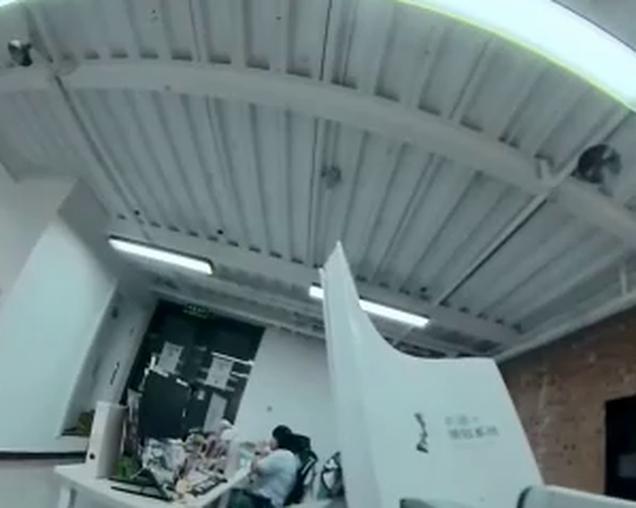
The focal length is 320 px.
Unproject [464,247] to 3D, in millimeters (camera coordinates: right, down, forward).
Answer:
(1164, -89, 2455)

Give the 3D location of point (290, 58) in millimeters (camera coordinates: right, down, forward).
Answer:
(-163, -1034, 1679)

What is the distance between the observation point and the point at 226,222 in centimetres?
311.9

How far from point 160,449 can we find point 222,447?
56.8cm

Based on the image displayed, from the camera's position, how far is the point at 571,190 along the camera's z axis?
4.905 ft

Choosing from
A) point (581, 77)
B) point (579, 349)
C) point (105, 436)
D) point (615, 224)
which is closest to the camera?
point (581, 77)

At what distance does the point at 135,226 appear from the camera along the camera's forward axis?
11.529 ft

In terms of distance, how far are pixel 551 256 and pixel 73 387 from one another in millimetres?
4929

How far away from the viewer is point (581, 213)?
5.054ft

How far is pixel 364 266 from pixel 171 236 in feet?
6.842

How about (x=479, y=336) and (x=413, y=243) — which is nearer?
(x=413, y=243)

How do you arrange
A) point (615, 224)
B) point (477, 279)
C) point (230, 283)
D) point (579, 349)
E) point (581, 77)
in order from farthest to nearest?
point (230, 283)
point (477, 279)
point (579, 349)
point (615, 224)
point (581, 77)

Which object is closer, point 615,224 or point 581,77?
point 581,77

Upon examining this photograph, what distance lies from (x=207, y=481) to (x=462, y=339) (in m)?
3.239

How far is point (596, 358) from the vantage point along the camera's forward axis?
181.5cm

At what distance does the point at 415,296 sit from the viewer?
327.8 centimetres

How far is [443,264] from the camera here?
2.720 m

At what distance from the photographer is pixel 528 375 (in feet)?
8.467

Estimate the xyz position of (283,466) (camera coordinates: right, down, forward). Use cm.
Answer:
(-30.3, 156.4, 206.5)

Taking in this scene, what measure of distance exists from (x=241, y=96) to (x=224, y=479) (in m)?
2.206

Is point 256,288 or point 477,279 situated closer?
point 477,279

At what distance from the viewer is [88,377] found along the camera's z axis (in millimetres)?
3418

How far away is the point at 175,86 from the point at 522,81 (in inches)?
69.14
